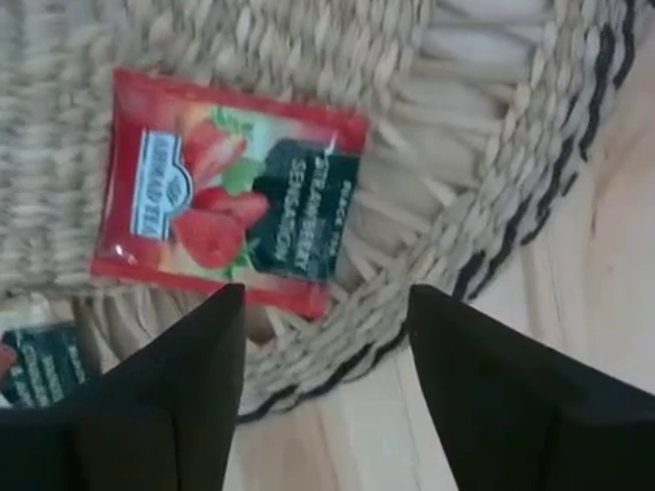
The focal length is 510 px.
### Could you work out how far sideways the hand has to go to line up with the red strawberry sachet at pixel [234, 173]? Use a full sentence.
To line the gripper up with the red strawberry sachet at pixel [234, 173], it needs to move 24 mm left.

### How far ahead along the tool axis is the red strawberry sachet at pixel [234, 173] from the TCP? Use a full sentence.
The approach depth from the fingertips to the red strawberry sachet at pixel [234, 173] is about 51 mm.

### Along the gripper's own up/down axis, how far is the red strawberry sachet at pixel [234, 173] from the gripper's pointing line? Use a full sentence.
The vertical component of the red strawberry sachet at pixel [234, 173]'s offset from the gripper axis, in the wrist image, is 13 mm up.

